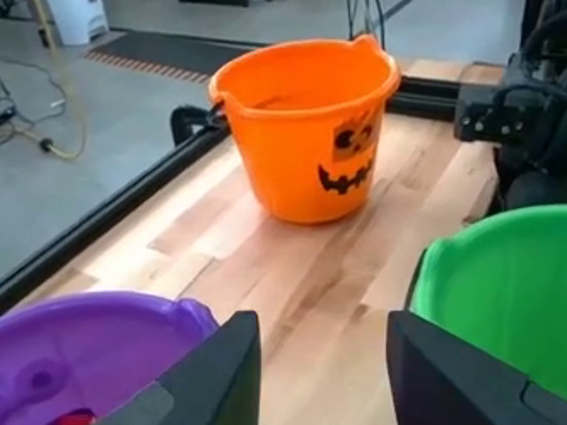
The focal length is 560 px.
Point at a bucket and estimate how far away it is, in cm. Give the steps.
Position in the image: (301, 93)
Edge pixels: (285, 43), (360, 206)
Span in the image = √((360 - 285)² + (206 - 43)²) = 179 px
Real span ≈ 17.9 cm
Depth = focal length · real span / span in the image = 560 · 17.9 / 179 = 56.0 cm
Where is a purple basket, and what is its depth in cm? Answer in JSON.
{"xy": [62, 359], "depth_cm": 29.4}
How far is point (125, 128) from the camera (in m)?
2.743
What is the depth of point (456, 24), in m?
3.327
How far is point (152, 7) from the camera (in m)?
4.390
